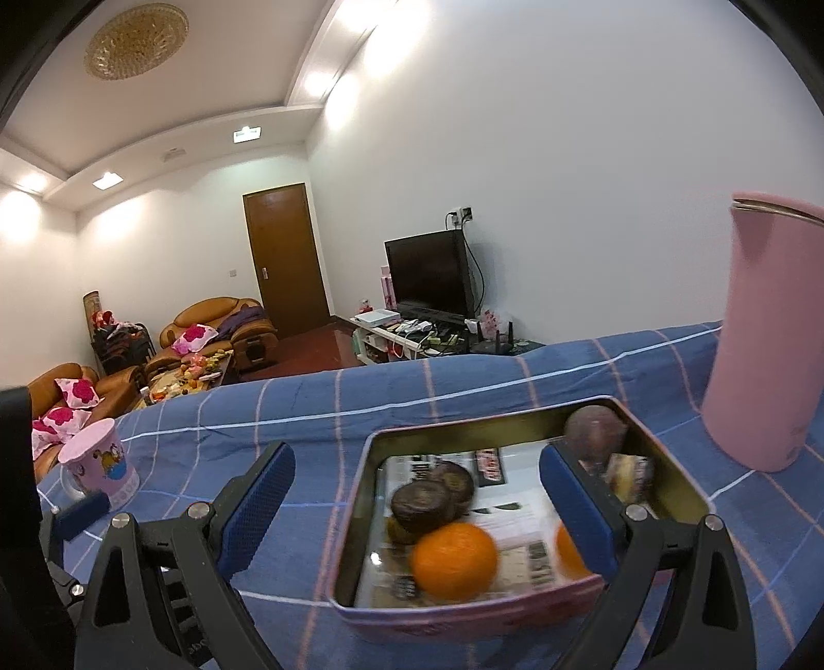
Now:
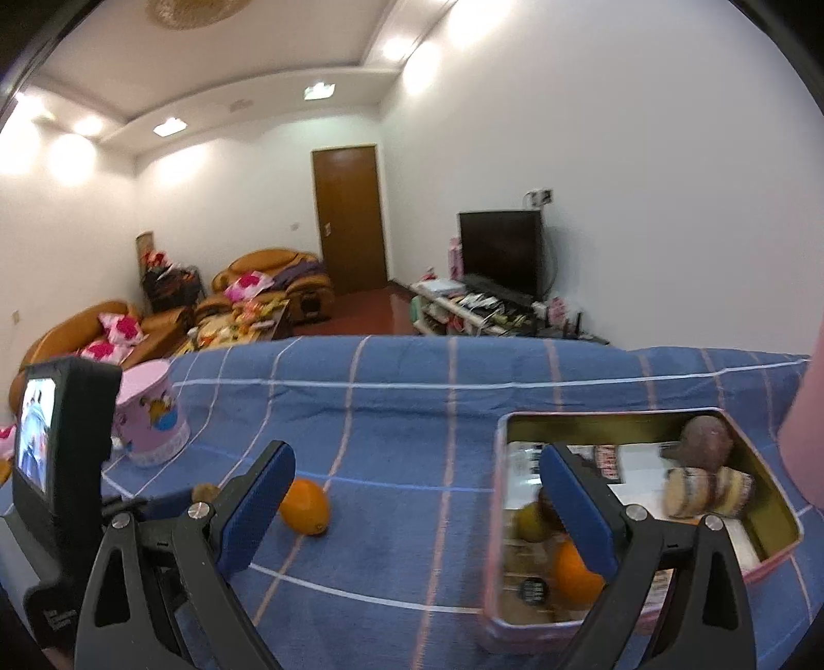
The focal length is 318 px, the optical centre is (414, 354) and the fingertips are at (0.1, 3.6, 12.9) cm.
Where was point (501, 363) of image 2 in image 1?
[380, 387]
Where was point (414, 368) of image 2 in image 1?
[306, 402]
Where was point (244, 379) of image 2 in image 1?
[177, 429]
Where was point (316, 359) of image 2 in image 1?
[230, 404]
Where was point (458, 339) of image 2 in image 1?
[343, 371]
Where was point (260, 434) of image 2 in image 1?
[193, 474]
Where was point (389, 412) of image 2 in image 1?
[288, 442]
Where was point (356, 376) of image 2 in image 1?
[260, 415]
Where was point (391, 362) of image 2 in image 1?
[288, 399]
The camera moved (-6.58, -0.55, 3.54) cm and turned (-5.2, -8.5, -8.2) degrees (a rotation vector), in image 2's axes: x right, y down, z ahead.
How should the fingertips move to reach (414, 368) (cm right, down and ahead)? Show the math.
Same point in image 1: (306, 402)
Lens distortion: too large to triangulate
Estimated depth ≈ 28.1 cm
Right of the camera = (x - centre x) * depth / focal length = (414 - 414) * 28.1 / 318 = 0.0 cm
Down from the camera = (y - centre y) * depth / focal length = (368 - 354) * 28.1 / 318 = 1.2 cm
From the fingertips = (right, down, depth) - fingertips = (0.0, 1.2, 28.1) - (0.1, 3.6, 12.9) = (-0.1, -2.4, 15.2) cm
Between the fingers? no
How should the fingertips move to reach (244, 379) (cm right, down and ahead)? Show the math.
Same point in image 1: (177, 429)
Lens distortion: too large to triangulate
Estimated depth ≈ 31.6 cm
Right of the camera ≈ -19.0 cm
Down from the camera ≈ 2.7 cm
From the fingertips = (right, down, depth) - fingertips = (-19.0, 2.7, 31.6) - (0.1, 3.6, 12.9) = (-19.1, -0.9, 18.7) cm
Between the fingers? no
